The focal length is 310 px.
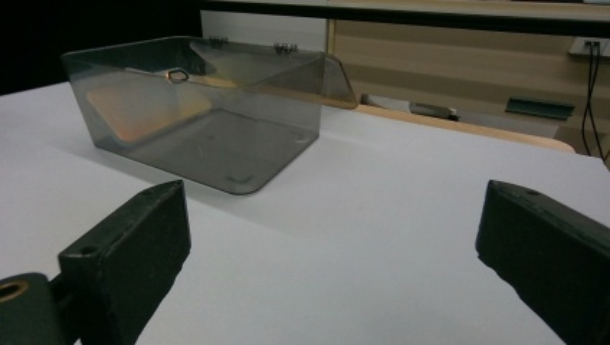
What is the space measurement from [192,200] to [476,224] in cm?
24.0

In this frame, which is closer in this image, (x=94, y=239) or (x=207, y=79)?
(x=94, y=239)

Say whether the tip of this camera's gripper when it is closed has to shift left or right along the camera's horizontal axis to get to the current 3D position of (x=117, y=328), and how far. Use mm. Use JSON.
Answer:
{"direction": "left", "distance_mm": 46}

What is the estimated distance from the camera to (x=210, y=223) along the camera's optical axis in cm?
24.7

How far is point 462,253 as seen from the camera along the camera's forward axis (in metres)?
0.225

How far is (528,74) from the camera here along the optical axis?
116.2 centimetres

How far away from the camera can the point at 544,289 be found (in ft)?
0.238

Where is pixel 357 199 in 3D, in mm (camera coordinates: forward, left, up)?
(280, -48, -23)

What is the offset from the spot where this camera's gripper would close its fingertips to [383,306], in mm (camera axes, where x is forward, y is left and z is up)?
(74, -39, -72)

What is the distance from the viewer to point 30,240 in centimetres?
22.4

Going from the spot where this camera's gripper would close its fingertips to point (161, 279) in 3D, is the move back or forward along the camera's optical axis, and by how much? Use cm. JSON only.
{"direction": "back", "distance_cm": 3.5}

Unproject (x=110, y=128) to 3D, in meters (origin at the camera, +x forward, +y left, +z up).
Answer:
(0.319, 0.199, 0.046)

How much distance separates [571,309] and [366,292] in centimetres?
13.7

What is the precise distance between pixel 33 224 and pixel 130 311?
0.245 meters

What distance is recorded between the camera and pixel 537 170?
0.329 metres

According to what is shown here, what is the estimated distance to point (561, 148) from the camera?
0.426m

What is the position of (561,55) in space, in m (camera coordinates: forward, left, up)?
(1.088, -0.906, 0.414)

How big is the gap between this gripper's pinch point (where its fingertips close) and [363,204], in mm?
167

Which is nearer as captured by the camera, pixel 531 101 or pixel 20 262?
pixel 20 262

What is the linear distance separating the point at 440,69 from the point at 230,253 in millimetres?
1346

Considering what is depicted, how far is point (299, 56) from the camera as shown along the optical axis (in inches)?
14.43

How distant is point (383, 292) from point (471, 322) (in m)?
0.051

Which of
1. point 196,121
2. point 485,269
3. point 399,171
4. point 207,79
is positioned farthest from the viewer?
point 207,79

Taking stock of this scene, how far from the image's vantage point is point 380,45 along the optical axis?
1.370 meters

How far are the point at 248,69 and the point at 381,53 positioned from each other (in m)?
1.136

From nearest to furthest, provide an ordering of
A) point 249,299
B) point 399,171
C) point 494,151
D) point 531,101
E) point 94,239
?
point 94,239, point 249,299, point 399,171, point 494,151, point 531,101

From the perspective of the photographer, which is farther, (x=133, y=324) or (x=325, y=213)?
(x=325, y=213)
